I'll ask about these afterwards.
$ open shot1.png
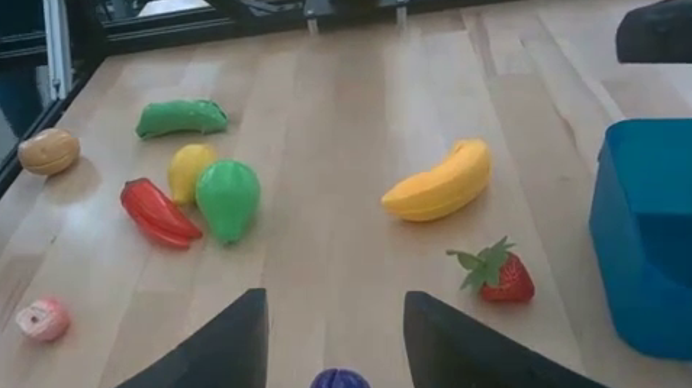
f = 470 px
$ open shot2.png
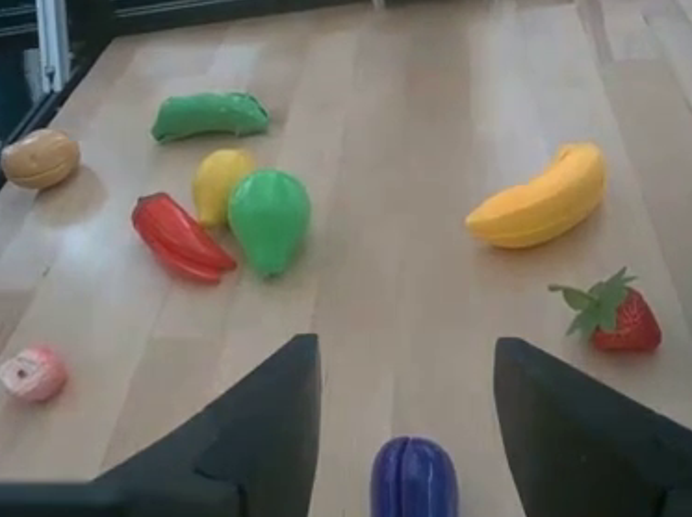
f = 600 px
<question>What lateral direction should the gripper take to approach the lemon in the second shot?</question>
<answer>left</answer>
